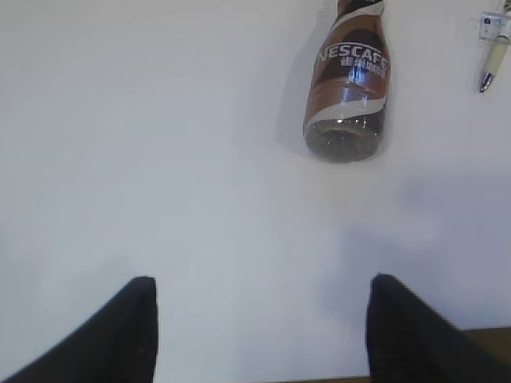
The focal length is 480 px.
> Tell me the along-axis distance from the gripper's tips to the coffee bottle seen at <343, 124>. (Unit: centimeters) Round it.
22 cm.
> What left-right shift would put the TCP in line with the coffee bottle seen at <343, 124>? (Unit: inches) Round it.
Right: 2 in.
